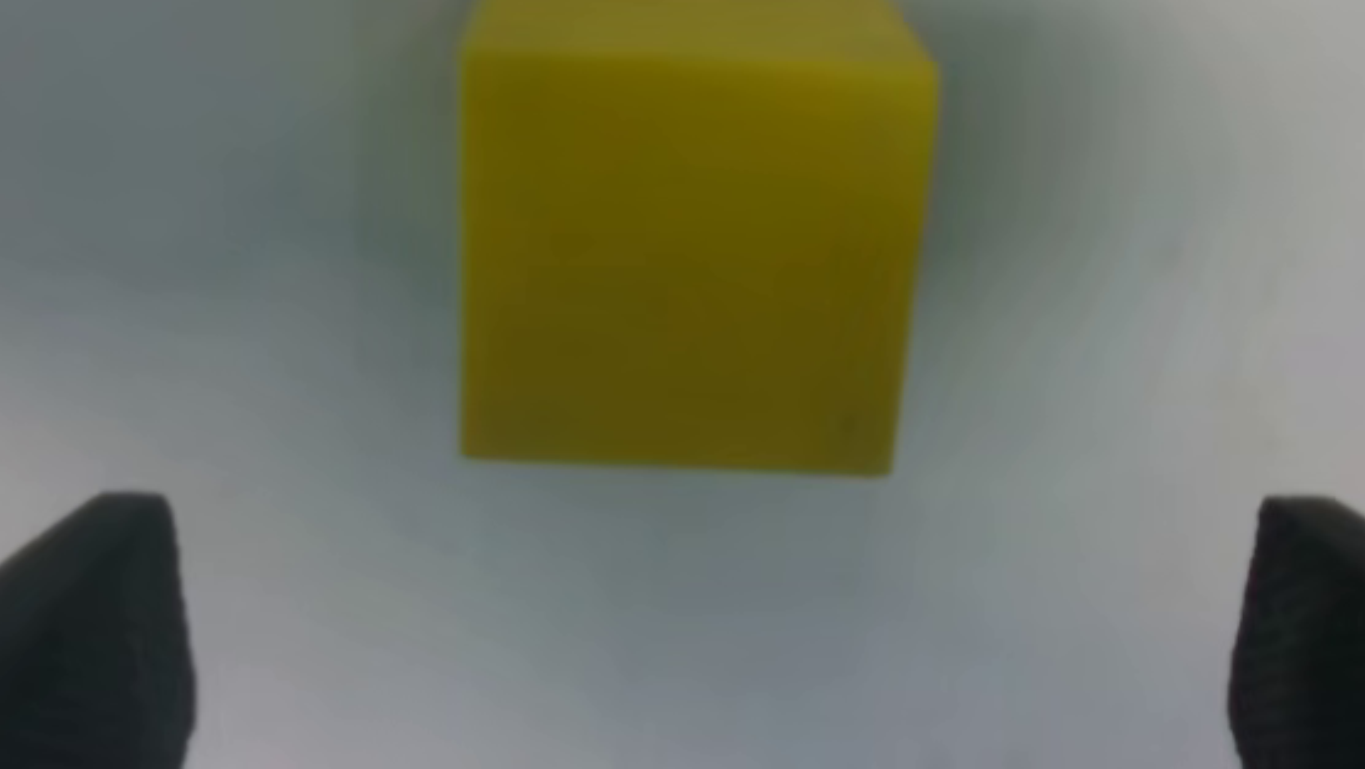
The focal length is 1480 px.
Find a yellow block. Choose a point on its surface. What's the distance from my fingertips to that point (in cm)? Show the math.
Where the fingertips would meet: pixel (722, 553), depth ≈ 12.4 cm
Yellow block: pixel (698, 141), depth ≈ 12.6 cm
Forward = object depth − fingertip depth = 12.6 − 12.4 = 0.2 cm
Right of the fingertips ≈ -0.2 cm
Down from the fingertips ≈ -3.4 cm
Total distance = √(forward² + right² + down²) = √(0.2² + (-0.2)² + (-3.4)²) = 3.4 cm
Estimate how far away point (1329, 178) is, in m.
0.171
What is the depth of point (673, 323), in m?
0.133
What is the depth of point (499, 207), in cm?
12.7
